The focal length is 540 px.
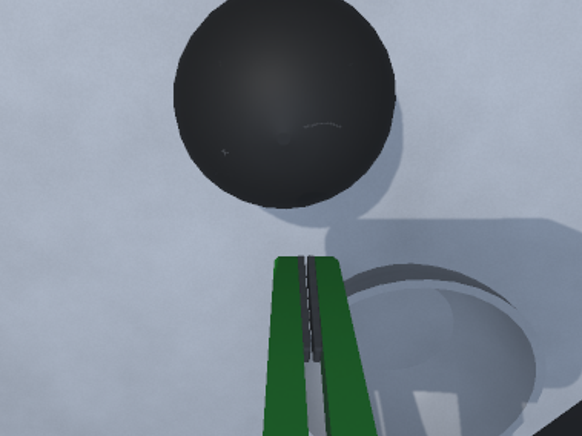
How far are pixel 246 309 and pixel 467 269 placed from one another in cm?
8.3

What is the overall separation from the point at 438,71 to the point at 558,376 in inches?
5.45

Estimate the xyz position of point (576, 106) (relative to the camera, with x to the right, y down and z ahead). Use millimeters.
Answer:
(88, -35, 172)

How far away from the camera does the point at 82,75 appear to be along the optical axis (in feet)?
0.540

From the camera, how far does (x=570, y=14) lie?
159 millimetres

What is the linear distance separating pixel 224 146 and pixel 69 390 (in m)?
0.162

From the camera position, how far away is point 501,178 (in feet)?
0.603

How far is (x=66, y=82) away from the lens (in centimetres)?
16.6

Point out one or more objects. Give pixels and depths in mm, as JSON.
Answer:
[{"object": "ball", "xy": [284, 95], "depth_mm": 113}, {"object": "bowl", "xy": [436, 366], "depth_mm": 215}]

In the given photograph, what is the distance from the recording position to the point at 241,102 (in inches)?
4.50

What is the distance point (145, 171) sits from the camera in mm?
181

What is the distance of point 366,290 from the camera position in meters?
0.164

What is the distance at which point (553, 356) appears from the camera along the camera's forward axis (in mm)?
221

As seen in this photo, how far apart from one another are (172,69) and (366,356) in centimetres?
13.0

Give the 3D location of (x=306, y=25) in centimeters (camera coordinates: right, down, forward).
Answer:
(0.3, -4.1, 11.5)
